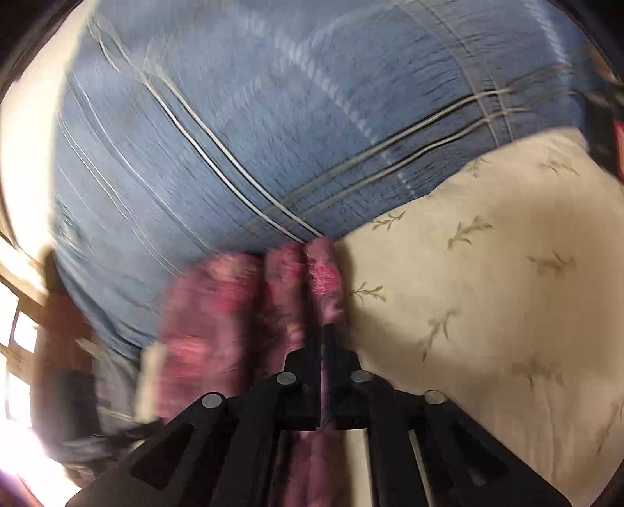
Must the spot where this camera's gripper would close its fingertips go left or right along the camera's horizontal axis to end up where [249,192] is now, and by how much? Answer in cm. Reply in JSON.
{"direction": "left", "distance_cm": 5.2}

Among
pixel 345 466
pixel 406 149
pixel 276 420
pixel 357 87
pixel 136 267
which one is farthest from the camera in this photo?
pixel 136 267

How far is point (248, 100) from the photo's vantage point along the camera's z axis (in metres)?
0.13

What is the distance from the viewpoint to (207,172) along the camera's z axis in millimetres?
168

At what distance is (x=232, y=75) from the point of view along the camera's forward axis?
0.12 metres

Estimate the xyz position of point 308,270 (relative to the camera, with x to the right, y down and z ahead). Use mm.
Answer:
(-5, 3, 161)

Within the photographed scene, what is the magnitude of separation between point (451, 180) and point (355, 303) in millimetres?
94

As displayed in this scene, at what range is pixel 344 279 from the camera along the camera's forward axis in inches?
5.77

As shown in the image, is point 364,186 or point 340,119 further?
point 364,186

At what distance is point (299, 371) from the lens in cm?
8.5

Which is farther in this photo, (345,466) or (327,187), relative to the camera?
(327,187)

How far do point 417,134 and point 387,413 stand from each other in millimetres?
151

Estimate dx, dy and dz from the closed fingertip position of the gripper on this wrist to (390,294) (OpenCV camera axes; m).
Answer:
(0.038, -0.022, -0.009)

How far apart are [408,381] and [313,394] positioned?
4.6cm

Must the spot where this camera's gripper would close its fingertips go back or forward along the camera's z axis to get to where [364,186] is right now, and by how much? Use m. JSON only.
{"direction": "forward", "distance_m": 0.031}

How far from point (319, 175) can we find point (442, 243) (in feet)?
0.31

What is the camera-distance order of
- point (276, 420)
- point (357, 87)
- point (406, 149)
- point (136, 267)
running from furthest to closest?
1. point (136, 267)
2. point (406, 149)
3. point (357, 87)
4. point (276, 420)

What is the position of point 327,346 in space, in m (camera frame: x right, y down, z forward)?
(0.005, 0.035, 0.099)

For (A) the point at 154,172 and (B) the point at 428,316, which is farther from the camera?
(A) the point at 154,172

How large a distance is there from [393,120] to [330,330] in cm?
12.8

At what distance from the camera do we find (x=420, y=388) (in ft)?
0.28

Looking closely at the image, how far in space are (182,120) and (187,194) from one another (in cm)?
6.8

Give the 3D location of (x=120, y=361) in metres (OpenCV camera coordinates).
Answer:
(-0.494, 0.243, 0.422)

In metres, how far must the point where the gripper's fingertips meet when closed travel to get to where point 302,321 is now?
0.01

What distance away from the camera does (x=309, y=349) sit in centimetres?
9.8

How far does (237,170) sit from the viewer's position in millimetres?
163

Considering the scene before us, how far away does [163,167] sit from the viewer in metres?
0.17
